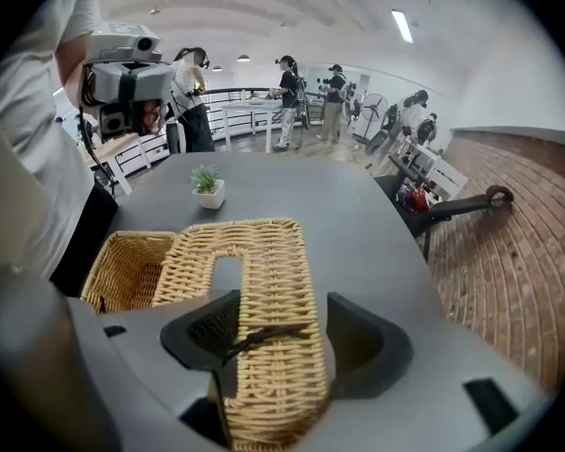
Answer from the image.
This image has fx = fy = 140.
**Question:** Quick one: depth of the lid at 259,289?
**Answer:** Roughly 96 millimeters

**Question:** How much more distant than the spot at 192,113 is the spot at 367,166?
**Answer:** Roughly 1261 millimeters

**Question:** Is the spot at 193,209 or is the spot at 251,236 the farther one from the camera?
**Answer:** The spot at 193,209

**Question:** Find the depth of the spot at 254,108.
**Answer:** Roughly 1662 millimeters

**Question:** Camera distance of the spot at 375,166?
**Answer:** Roughly 2267 millimeters

**Question:** In this picture, how far from the camera is the spot at 234,244?
**Answer:** Roughly 124 millimeters

